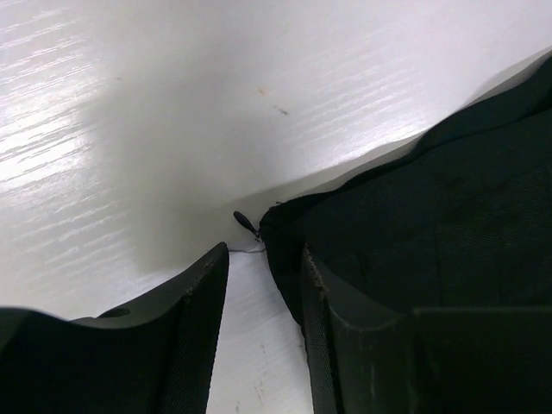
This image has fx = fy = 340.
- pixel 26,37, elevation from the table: 0 millimetres
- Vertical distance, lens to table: 137 millimetres
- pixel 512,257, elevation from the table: 15 millimetres
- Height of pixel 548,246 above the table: 17 millimetres
